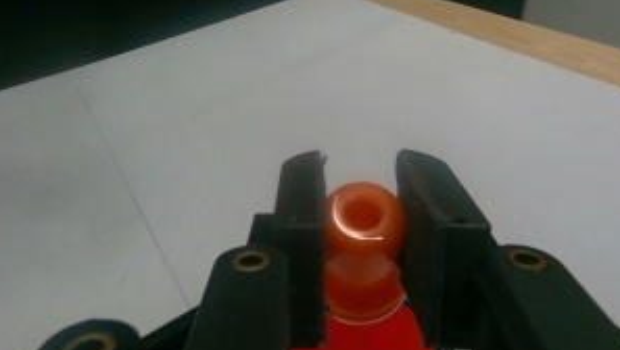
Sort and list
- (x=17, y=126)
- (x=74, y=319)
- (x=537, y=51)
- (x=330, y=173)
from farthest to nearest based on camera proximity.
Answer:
(x=537, y=51), (x=17, y=126), (x=330, y=173), (x=74, y=319)

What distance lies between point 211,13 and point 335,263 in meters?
0.597

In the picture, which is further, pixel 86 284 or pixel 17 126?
pixel 17 126

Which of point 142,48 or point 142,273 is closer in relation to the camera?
point 142,273

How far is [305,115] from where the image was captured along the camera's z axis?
31.3 centimetres

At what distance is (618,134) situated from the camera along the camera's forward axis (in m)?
0.254

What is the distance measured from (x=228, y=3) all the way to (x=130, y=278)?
0.511 metres

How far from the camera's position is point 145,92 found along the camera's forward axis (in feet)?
1.208

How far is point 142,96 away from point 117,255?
0.170 meters

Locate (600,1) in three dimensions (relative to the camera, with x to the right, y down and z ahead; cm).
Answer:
(88.3, -53.1, 133.6)

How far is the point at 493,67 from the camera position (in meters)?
0.331

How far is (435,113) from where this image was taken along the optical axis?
0.294 meters

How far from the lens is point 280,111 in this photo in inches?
12.66

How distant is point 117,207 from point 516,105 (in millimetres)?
254

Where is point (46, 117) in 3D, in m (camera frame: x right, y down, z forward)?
(-0.204, -0.045, 0.354)

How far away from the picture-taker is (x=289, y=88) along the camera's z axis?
34.5 cm

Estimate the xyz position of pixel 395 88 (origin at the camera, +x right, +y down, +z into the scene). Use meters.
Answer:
(0.062, -0.063, 0.326)

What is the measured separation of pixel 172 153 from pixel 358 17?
242 millimetres

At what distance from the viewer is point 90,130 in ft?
1.089

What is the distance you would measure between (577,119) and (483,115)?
0.055m

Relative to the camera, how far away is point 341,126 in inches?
11.68

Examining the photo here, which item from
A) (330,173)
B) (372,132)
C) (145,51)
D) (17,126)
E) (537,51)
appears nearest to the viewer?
(330,173)

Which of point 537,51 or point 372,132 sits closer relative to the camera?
point 372,132
